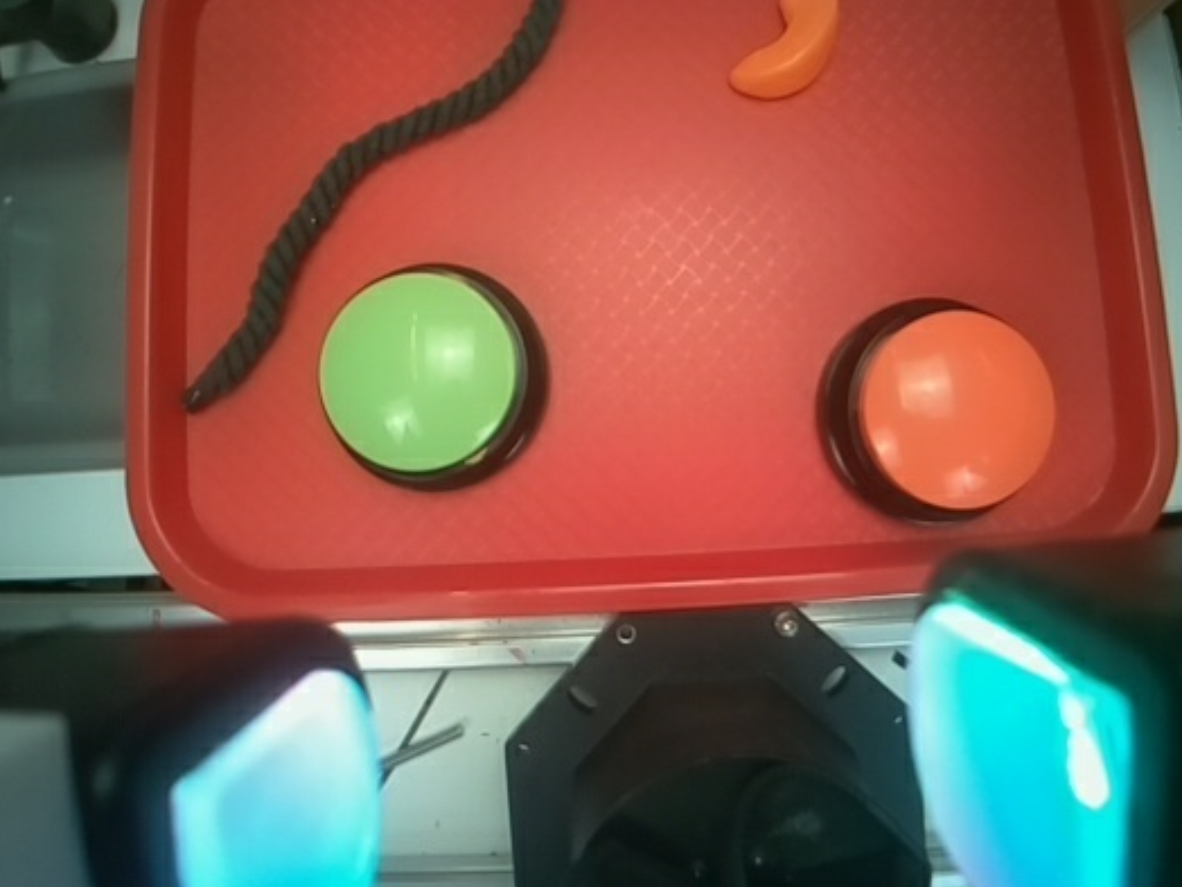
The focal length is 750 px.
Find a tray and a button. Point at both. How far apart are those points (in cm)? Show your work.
Tray: at (646, 522), depth ≈ 29.7 cm
Button: at (422, 373), depth ≈ 26.5 cm
Gap in the image plane ≈ 9.9 cm
Depth gap = 29.7 - 26.5 = 3.2 cm
Straight-line distance = √(gap in the image plane² + depth gap²) = √(9.9² + 3.2²) = 10.4 cm
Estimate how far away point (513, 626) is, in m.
0.298
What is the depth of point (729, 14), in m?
0.312
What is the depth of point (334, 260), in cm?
30.3
